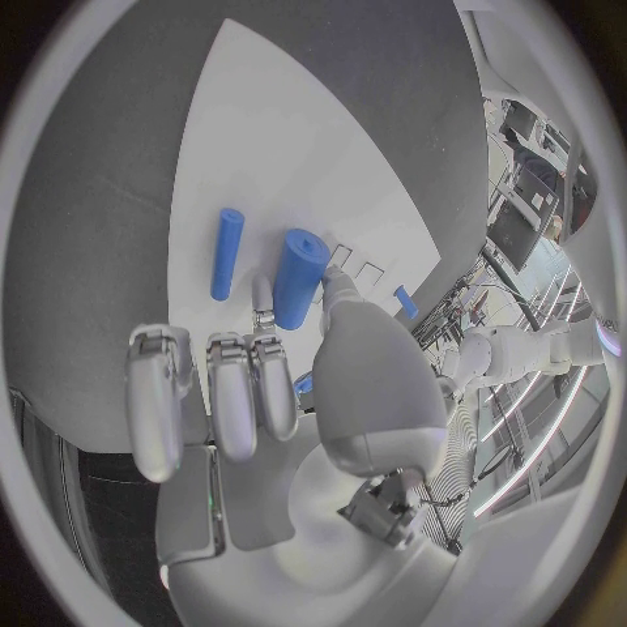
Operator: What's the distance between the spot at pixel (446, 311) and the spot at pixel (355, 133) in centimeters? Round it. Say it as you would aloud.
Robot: seventy-nine centimetres
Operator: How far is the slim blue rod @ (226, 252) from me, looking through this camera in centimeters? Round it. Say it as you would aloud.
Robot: ten centimetres
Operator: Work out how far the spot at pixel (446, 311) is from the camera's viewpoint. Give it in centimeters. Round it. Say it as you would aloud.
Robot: sixty-three centimetres
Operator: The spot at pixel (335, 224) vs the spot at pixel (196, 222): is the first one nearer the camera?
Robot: no
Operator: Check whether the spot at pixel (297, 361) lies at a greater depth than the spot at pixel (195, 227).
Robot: yes
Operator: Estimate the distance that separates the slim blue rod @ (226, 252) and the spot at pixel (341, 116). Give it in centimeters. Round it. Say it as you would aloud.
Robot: ten centimetres
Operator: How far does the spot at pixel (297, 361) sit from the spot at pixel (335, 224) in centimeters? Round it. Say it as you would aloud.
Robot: nineteen centimetres
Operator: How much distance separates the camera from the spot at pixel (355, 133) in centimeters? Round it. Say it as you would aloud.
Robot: nine centimetres
